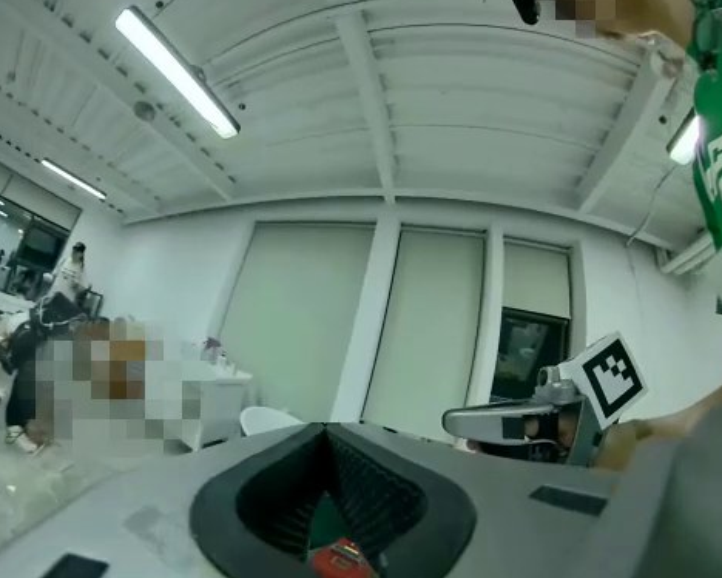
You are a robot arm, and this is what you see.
**How far does point (116, 256) lie from the point of view of this shot?**
Close to 3.33 meters.

**Compute the depth of point (108, 248) in camera coordinates.**
3.16 meters or so.

**what is distance of point (432, 438) to the camera**
Roughly 1.60 meters from the viewpoint.

**Is the camera closer to point (104, 250) than to point (250, 145)?**
No.

**Depth reading at point (173, 401)?**
Maybe 1.40 meters.

